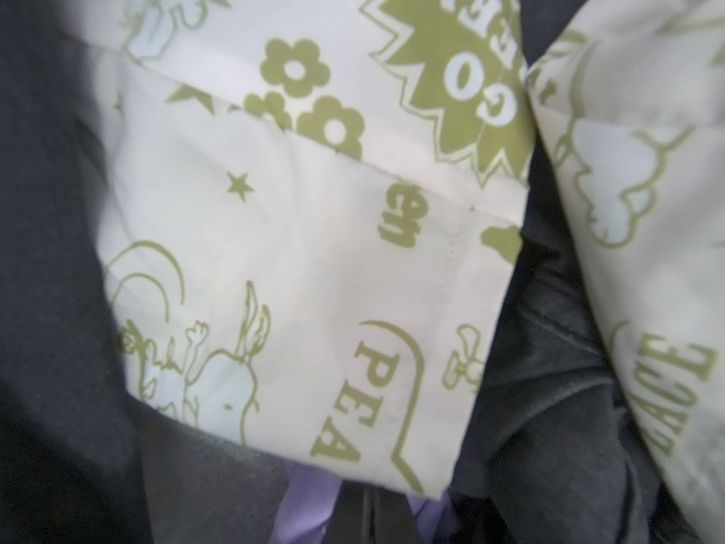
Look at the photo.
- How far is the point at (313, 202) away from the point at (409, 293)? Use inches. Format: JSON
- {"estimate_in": 1.3}
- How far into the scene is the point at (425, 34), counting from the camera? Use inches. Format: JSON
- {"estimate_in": 3.0}
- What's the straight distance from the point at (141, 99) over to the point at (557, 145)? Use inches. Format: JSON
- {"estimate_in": 4.0}
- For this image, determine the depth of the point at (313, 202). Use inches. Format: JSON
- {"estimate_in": 3.1}
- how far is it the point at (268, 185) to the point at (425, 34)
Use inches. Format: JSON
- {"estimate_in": 2.1}
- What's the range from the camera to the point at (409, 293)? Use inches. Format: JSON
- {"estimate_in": 3.0}
